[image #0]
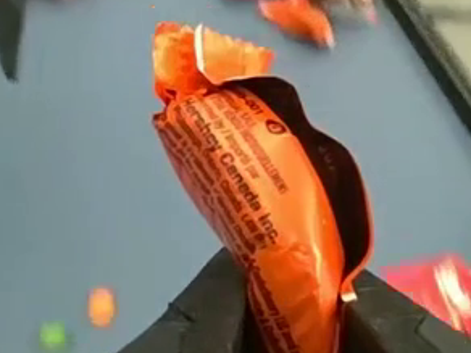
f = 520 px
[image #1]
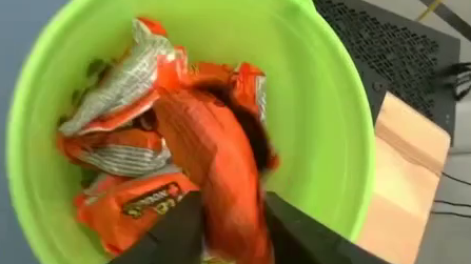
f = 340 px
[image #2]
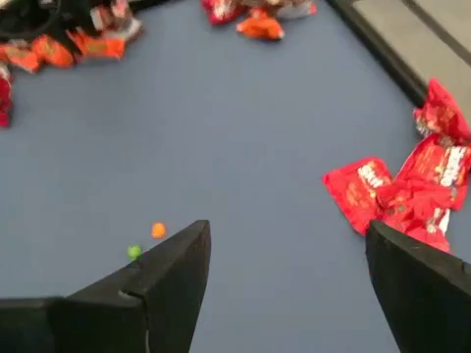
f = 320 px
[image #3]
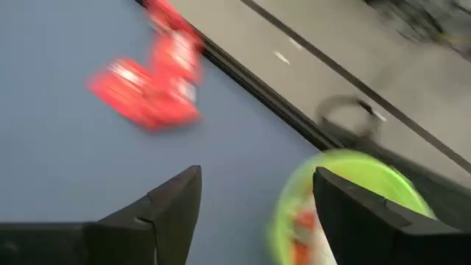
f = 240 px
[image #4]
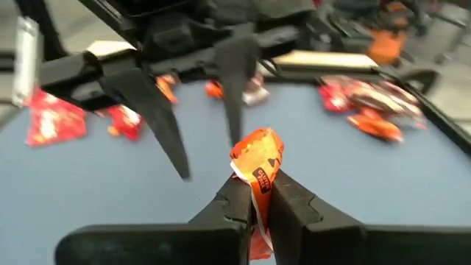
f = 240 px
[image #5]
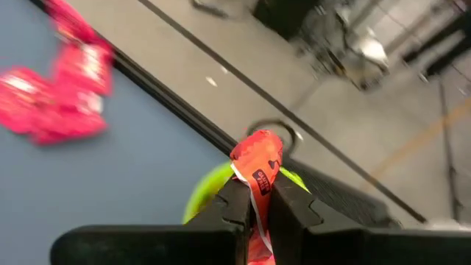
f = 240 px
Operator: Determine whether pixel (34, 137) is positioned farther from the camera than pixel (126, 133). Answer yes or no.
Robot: no
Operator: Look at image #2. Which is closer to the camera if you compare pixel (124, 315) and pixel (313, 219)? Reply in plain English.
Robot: From the camera's viewpoint, the closer of pixel (124, 315) and pixel (313, 219) is pixel (124, 315).
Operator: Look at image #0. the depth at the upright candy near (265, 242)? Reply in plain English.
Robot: The distance from the camera to the upright candy near (265, 242) is 9 cm.
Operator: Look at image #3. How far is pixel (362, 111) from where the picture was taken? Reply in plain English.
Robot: Relative to the camera, pixel (362, 111) sits at a depth of 149 cm.
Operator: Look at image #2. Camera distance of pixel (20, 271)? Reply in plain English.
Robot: The range from the camera to pixel (20, 271) is 35 cm.
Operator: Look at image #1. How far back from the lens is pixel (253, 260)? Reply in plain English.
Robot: The range from the camera to pixel (253, 260) is 9 cm.
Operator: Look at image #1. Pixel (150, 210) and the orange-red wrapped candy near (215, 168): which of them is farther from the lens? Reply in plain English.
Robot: From the camera's viewpoint, the farther of pixel (150, 210) and the orange-red wrapped candy near (215, 168) is pixel (150, 210).
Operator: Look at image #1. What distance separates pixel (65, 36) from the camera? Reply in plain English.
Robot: Pixel (65, 36) is at a depth of 11 cm.
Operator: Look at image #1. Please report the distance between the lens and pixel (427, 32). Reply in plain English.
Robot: The image puts pixel (427, 32) at a depth of 75 cm.
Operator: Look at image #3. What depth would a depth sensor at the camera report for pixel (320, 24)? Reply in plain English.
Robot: The camera is separated from pixel (320, 24) by 173 cm.
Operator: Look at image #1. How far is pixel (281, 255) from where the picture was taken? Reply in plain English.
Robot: The camera sees pixel (281, 255) at a depth of 8 cm.
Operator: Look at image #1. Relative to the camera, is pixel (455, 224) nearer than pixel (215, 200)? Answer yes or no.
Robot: no
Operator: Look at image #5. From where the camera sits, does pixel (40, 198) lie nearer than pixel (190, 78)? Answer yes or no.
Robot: yes
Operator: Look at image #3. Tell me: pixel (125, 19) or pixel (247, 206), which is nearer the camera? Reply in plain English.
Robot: Between pixel (125, 19) and pixel (247, 206), the one that comes first in depth is pixel (247, 206).
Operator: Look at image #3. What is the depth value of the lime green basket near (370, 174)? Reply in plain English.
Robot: From where the picture was taken, the lime green basket near (370, 174) is about 23 cm away.
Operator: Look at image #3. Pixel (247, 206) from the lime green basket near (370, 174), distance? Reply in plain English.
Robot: Measured point to point, pixel (247, 206) and the lime green basket near (370, 174) are 14 cm apart.
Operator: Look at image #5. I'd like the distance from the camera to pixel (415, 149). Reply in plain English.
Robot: The image puts pixel (415, 149) at a depth of 225 cm.
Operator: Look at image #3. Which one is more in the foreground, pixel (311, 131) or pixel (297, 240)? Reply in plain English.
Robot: From the camera's viewpoint, the closer of pixel (311, 131) and pixel (297, 240) is pixel (297, 240).
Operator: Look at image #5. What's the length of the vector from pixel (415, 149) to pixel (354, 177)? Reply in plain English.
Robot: The distance separating pixel (415, 149) and pixel (354, 177) is roughly 103 cm.
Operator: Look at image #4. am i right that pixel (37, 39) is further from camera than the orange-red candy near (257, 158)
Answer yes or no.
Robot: yes
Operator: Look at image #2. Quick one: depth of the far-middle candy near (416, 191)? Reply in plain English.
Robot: The scene depth at the far-middle candy near (416, 191) is 31 cm.
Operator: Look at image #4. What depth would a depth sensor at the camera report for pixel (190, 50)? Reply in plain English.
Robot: Looking through the camera, pixel (190, 50) is about 17 cm away.
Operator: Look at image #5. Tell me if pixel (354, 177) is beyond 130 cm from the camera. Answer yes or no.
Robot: yes
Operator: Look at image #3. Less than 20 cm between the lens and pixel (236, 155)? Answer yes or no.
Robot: no
